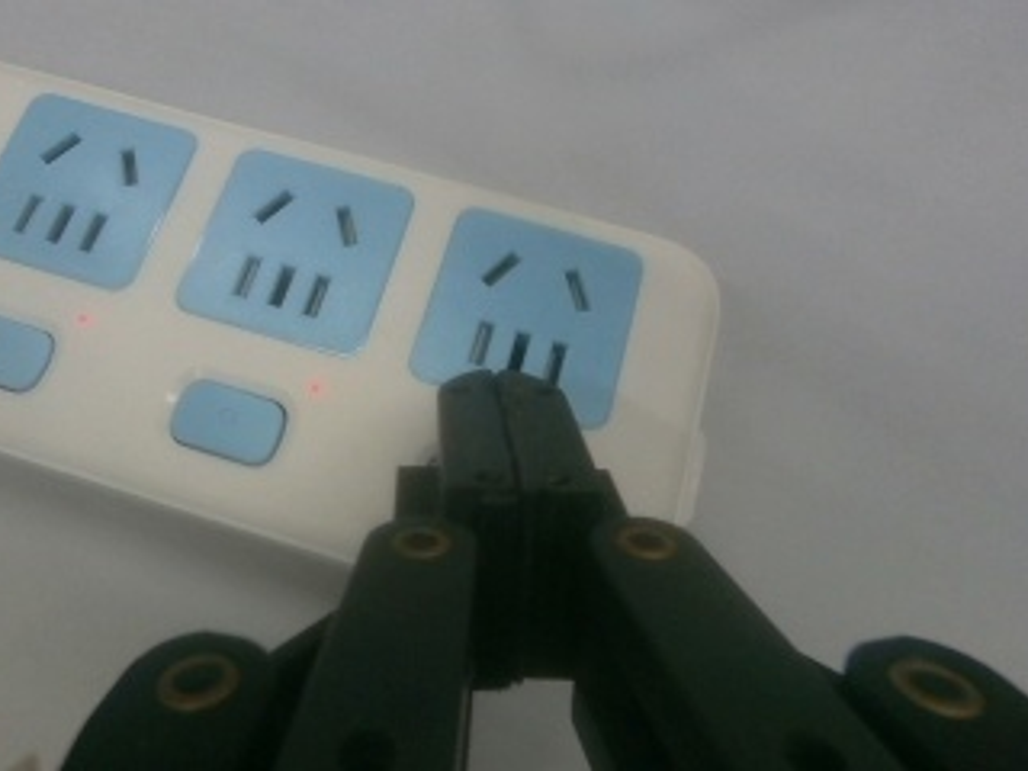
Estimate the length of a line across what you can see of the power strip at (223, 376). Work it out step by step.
Actual span ~ 6.9 cm
Endpoints: (188, 509), (287, 139)
Span in pixels = sqrt((287 - 188)**2 + (509 - 139)**2) = 383 px
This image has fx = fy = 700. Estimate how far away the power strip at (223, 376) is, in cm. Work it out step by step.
Depth = focal length * actual span / span in pixels = 700 * 6.9 / 383 = 12.6 cm
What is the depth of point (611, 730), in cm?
6.8
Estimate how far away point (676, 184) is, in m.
0.164
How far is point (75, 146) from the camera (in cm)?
12.9
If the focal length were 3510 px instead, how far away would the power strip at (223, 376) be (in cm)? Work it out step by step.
Depth = focal length * actual span / span in pixels = 3510 * 6.9 / 383 = 63.2 cm
